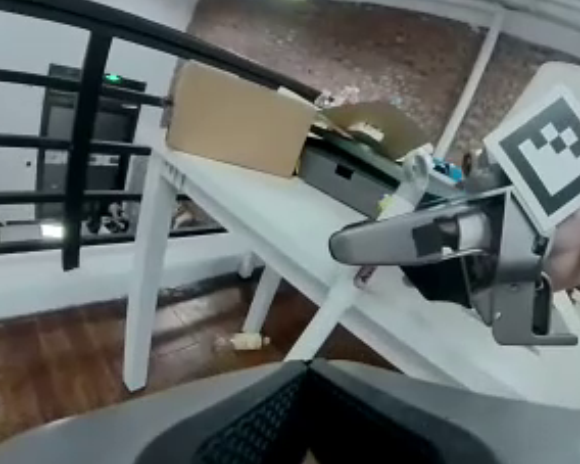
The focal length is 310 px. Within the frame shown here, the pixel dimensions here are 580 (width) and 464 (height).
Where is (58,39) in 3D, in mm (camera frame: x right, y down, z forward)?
(-3930, -3164, 3934)

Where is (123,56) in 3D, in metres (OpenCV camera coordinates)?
(-3.185, -3.294, 4.944)

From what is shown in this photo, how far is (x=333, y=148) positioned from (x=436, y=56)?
3.088 m

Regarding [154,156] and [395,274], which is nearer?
[395,274]

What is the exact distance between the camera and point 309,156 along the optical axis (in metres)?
0.541

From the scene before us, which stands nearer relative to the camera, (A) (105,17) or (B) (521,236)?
(B) (521,236)

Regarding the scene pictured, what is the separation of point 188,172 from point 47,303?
0.911 meters

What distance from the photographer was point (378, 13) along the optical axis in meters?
3.064

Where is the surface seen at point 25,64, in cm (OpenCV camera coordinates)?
(-439.8, -269.3, 377.4)

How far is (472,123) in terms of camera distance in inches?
101.90

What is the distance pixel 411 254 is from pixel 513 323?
0.276 feet

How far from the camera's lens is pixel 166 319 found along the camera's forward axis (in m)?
1.122

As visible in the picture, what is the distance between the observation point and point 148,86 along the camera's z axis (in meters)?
5.660

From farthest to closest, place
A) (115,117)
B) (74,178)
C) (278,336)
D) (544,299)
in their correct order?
(115,117) → (278,336) → (74,178) → (544,299)

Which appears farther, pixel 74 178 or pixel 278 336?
pixel 278 336

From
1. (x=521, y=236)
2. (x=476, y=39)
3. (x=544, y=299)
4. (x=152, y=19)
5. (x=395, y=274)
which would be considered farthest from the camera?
(x=152, y=19)

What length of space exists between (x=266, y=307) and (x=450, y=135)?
252.5 centimetres

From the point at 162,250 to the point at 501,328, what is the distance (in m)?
0.628

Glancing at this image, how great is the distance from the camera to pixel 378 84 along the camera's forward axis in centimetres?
318.7

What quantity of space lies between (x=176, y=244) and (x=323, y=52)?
11.179 feet

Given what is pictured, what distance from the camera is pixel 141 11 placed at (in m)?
4.528

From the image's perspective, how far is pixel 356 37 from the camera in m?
3.286

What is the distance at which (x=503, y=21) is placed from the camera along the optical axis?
2.240 meters
